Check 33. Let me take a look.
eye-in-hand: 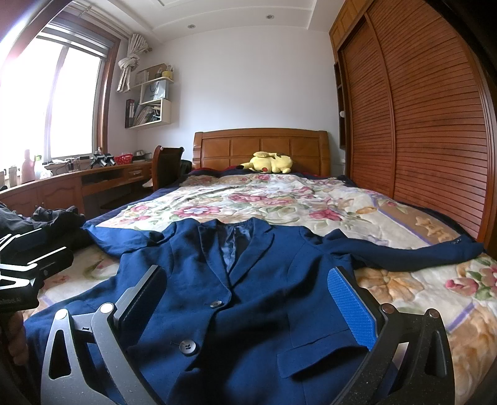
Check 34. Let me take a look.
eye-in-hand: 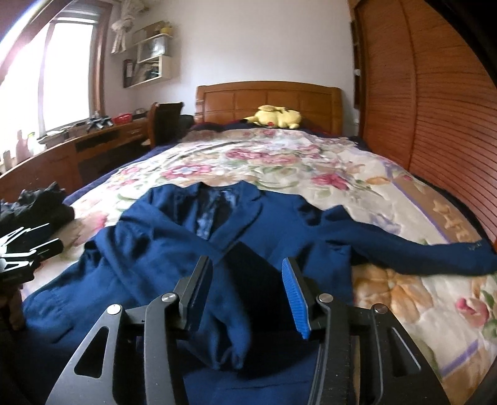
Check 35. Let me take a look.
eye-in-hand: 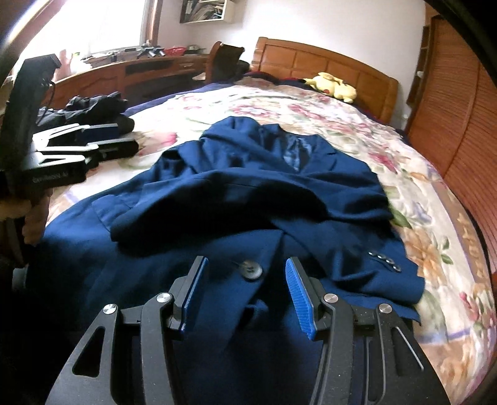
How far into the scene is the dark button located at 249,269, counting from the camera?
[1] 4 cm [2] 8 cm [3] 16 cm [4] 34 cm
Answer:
3
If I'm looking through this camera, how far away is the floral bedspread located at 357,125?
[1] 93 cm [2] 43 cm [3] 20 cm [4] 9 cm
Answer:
1
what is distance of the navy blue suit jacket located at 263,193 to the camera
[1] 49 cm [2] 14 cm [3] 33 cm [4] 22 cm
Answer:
4
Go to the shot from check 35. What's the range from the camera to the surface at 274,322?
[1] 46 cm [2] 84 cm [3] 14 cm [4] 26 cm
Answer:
3
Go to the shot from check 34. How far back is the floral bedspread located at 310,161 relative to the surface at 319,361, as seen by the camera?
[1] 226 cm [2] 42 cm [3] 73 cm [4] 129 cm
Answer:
3
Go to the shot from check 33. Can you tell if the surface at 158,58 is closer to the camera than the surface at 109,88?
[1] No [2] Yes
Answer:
1
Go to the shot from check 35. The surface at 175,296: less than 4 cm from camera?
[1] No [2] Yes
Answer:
1
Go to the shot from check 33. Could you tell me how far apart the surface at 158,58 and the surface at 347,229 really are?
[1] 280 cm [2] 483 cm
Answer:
1
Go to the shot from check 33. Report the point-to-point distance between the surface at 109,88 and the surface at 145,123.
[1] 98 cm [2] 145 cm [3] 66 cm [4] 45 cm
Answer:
3
